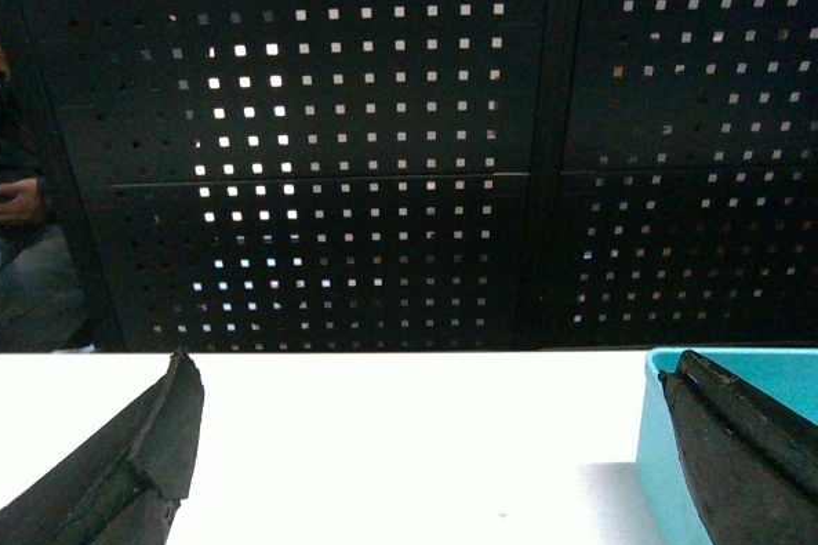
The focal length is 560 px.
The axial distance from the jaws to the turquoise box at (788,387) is 8 inches.
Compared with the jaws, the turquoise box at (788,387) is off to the right.
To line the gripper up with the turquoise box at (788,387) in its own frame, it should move 10 inches right and 8 inches down.
